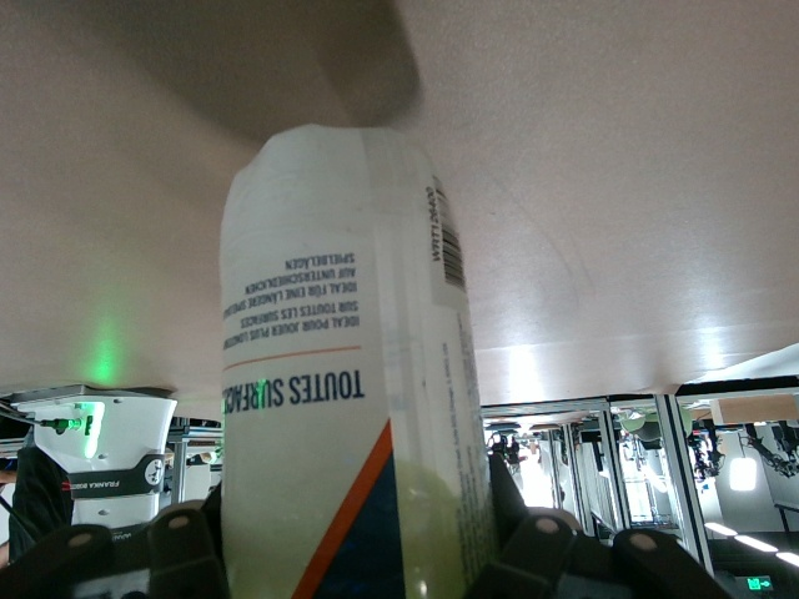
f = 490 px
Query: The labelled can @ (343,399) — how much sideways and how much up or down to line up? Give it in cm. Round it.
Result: 0 centimetres to the left and 5 centimetres up to line up with the labelled can @ (343,399).
